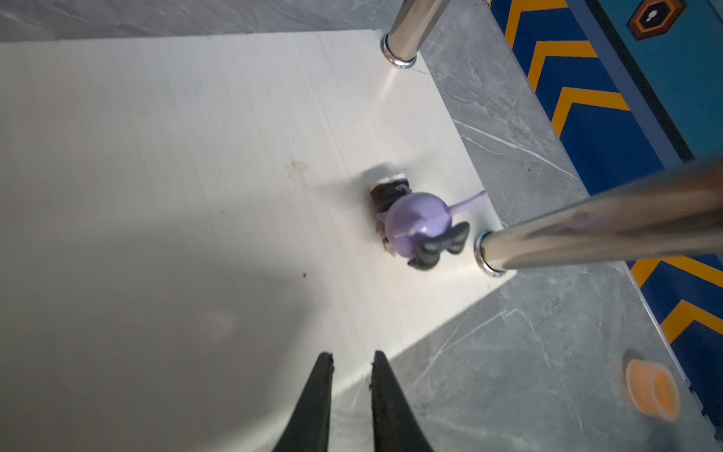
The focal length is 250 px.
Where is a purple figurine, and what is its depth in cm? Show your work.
Position in the image: (420, 232)
Opposite edges: (376, 214), (468, 233)
Apparent size = sqrt((468 - 376)^2 + (233 - 214)^2) = 94 px
True size ≈ 4.9 cm
Depth = focal length * true size / apparent size = 250 * 4.9 / 94 = 13.0 cm
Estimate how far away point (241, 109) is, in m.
0.143
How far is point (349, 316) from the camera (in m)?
0.134
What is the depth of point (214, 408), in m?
0.106
